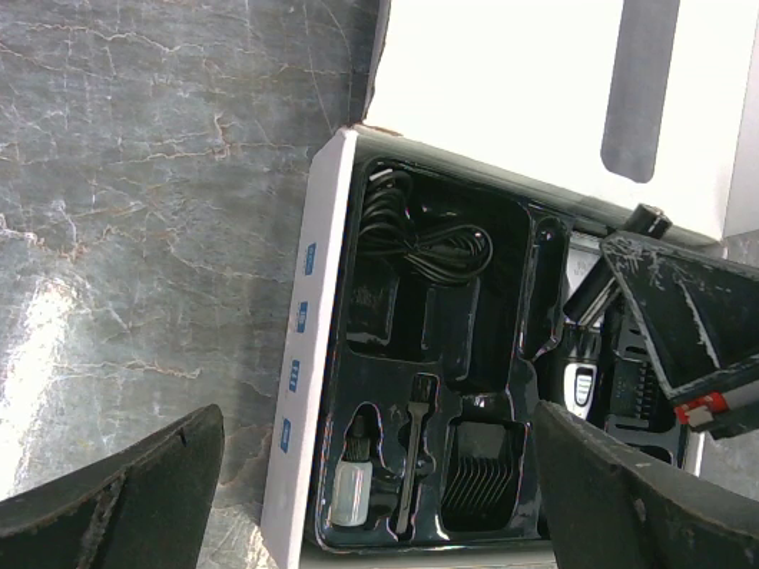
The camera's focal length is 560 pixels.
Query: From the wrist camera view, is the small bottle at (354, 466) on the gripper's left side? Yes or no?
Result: yes
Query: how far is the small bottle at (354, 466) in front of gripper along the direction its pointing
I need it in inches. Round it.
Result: 2 inches
